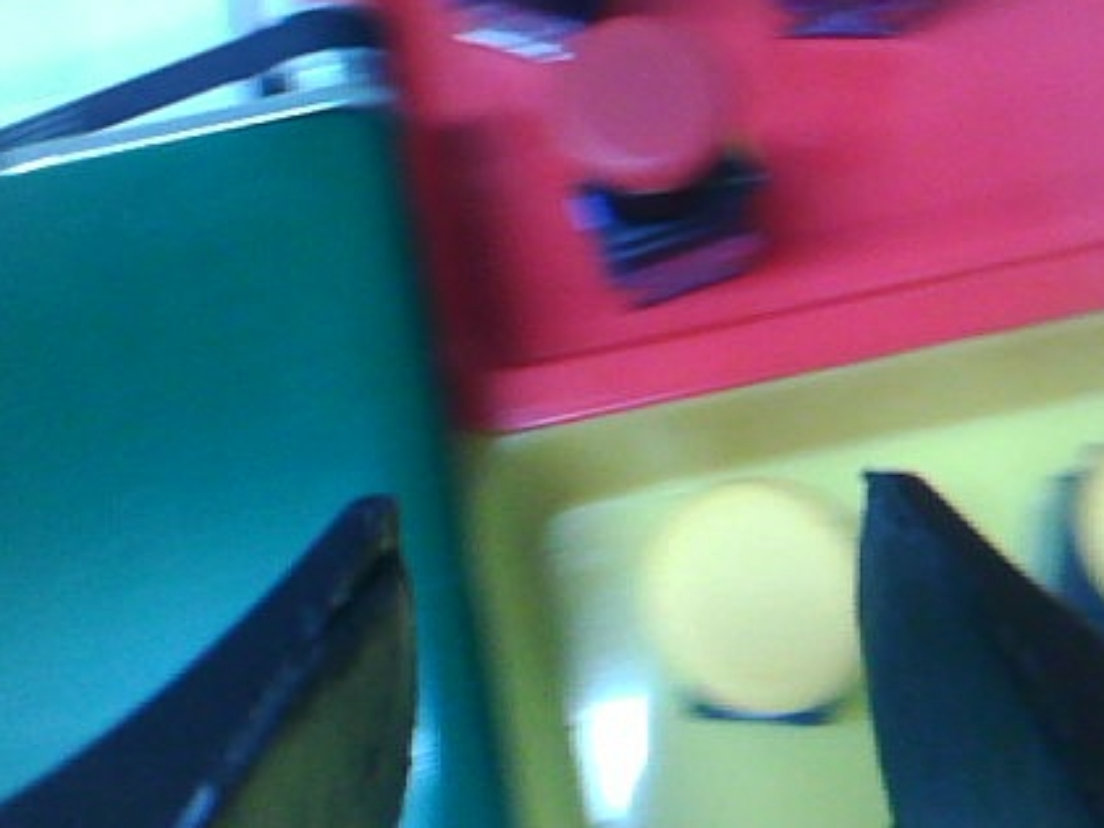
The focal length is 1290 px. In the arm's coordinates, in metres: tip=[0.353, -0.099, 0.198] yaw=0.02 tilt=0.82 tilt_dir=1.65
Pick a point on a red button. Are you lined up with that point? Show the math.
Red button: pixel (641, 119)
Going straight down, the gripper lands at: (710, 754)
Offset right in the image ~ -0.006 m
Offset up in the image ~ 0.106 m
Image right, in the arm's axes = (cos(yaw), sin(yaw)) = (cos(0.02), sin(0.02)) = (1.000, 0.020)
Image up, in the arm's axes = (-sin(yaw), cos(yaw)) = (-0.020, 1.000)
Move = offset right * image right + offset up * image up = -0.006 * (1.000, 0.020) + 0.106 * (-0.020, 1.000) = (-0.008, 0.106) m
Goal = tip + move = (0.353, -0.099) + (-0.008, 0.106) = (0.345, 0.007) m
Distance to move = sqrt((-0.008)**2 + 0.106**2) = 0.106 m
Lined up (within 0.02 m)? 0.106 >= 0.02, so no
